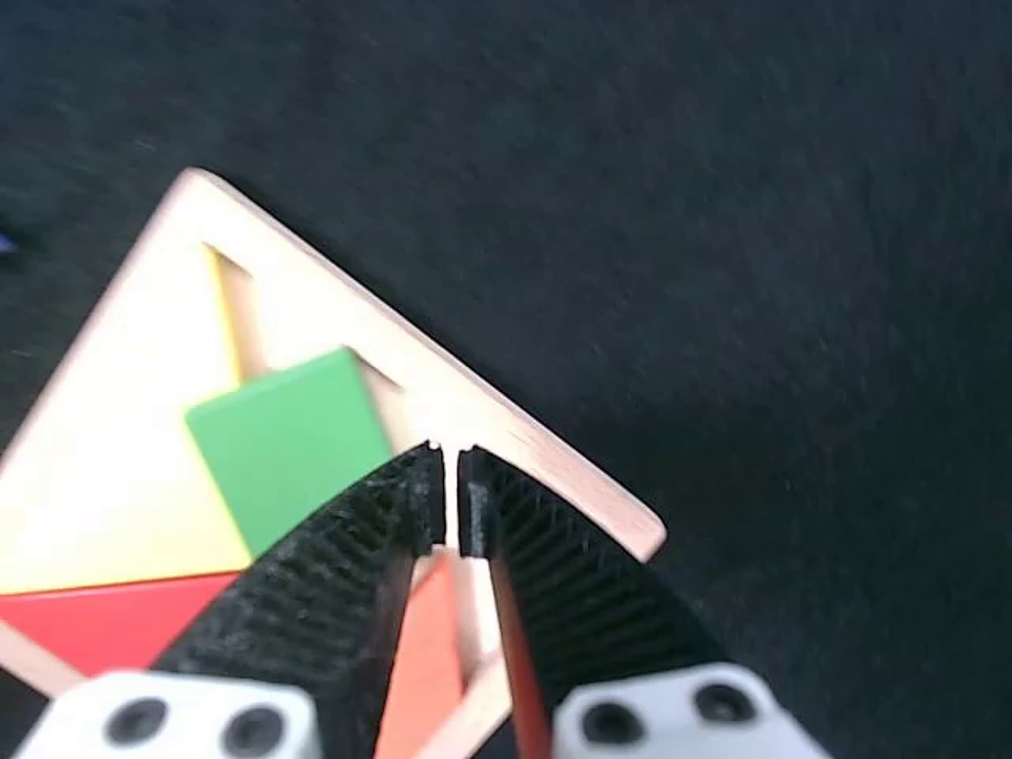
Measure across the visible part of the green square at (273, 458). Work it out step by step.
Actual size ~ 3.8 cm
Opposite edges: (217, 486), (375, 409)
Apparent size = sqrt((375 - 217)**2 + (486 - 409)**2) = 176 px
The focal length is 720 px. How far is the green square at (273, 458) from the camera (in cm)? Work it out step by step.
Distance = focal length * actual size / apparent size = 720 * 3.8 / 176 = 15.5 cm
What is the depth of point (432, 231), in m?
0.15
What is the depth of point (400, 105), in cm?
14.5
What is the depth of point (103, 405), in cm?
15.4
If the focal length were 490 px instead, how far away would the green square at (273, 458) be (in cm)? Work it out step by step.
Distance = focal length * actual size / apparent size = 490 * 3.8 / 176 = 10.6 cm
